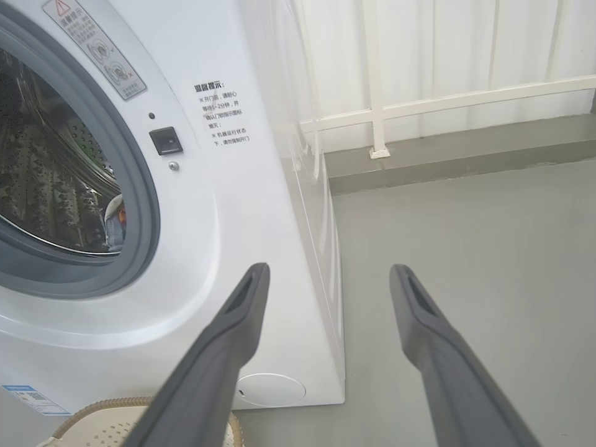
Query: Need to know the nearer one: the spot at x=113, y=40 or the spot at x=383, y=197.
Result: spot at x=113, y=40
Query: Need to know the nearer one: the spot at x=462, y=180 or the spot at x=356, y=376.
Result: spot at x=356, y=376
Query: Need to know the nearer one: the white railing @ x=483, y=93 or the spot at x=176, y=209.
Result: spot at x=176, y=209
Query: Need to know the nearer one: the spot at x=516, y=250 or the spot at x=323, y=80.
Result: spot at x=516, y=250
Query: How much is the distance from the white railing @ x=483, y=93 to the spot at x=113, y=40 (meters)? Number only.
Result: 1.030
